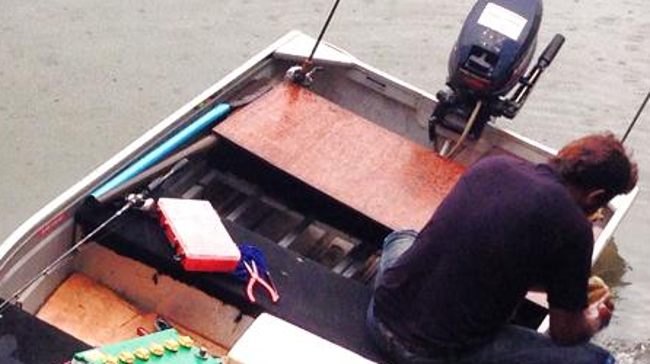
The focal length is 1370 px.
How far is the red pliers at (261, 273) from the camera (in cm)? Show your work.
Opposite edges: (247, 243), (269, 303)
Physical span across the view ≈ 25.5 cm
Apparent span = √((269 − 247)² + (303 − 243)²) = 64 px
Distance = focal length × physical span / apparent span = 1370 × 25.5 / 64 = 545.9 cm
